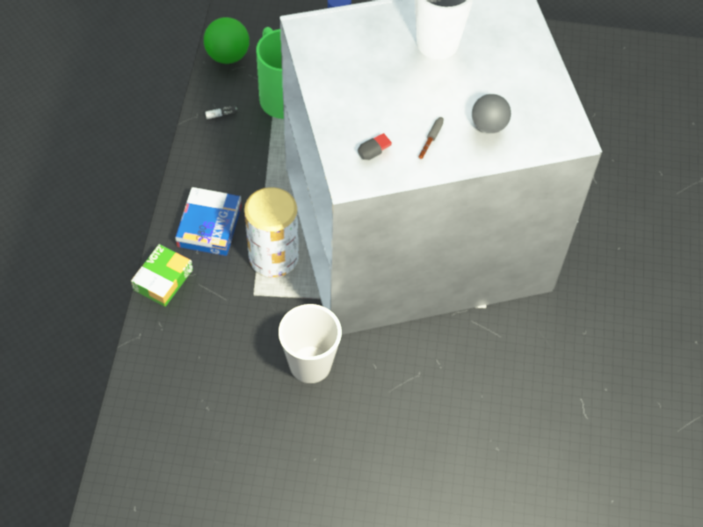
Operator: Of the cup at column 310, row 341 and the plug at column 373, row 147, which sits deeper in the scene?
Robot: the cup
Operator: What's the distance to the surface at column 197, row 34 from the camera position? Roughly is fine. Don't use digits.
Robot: two hundred sixty-nine centimetres
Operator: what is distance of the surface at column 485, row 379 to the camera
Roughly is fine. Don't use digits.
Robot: one hundred fifty-one centimetres
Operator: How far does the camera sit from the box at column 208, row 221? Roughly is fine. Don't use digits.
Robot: one hundred fifty-nine centimetres
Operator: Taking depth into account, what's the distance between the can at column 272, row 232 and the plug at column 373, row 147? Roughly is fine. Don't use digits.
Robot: twenty-four centimetres
